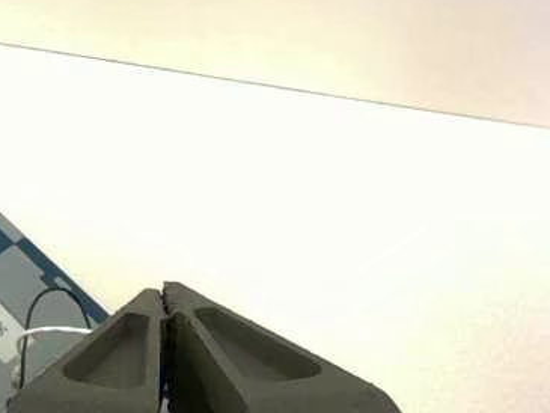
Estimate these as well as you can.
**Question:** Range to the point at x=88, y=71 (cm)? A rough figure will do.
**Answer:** 71 centimeters

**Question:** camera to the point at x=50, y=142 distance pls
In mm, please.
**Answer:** 628 millimeters

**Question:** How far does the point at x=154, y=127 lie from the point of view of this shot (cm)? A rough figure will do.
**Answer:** 66 centimeters

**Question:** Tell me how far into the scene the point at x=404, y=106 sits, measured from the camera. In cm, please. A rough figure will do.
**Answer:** 72 centimeters

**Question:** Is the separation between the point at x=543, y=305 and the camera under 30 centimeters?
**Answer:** No

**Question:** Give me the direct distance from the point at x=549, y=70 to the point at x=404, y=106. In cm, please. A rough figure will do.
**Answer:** 13 centimeters

